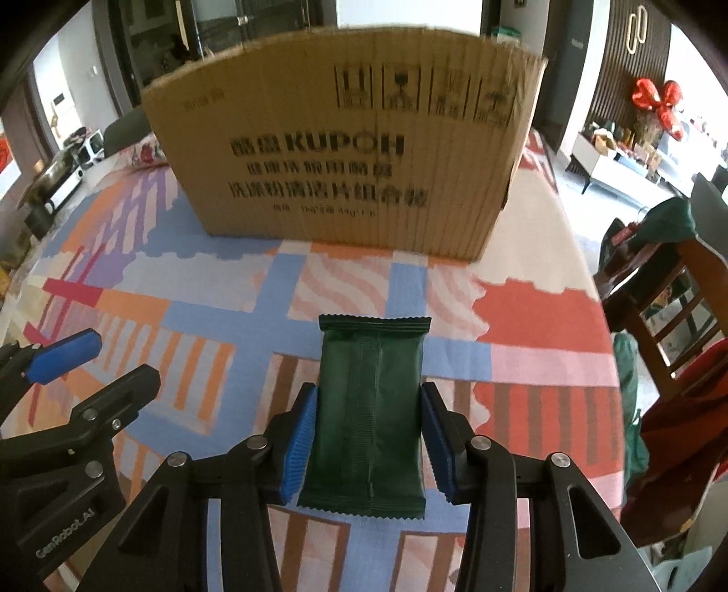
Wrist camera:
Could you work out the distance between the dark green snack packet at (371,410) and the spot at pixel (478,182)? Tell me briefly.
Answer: About 127 millimeters, straight-line.
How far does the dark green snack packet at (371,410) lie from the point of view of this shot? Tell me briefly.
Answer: 111 millimeters from the camera.
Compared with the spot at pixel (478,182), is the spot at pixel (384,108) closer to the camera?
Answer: yes
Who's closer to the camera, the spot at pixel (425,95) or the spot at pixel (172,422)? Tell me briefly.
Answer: That would be the spot at pixel (425,95).
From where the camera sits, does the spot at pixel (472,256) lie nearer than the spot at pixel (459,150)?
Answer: no
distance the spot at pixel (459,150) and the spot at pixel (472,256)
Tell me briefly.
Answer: Roughly 84 millimeters.
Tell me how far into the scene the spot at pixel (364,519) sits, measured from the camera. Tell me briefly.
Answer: Its depth is about 112 millimeters.
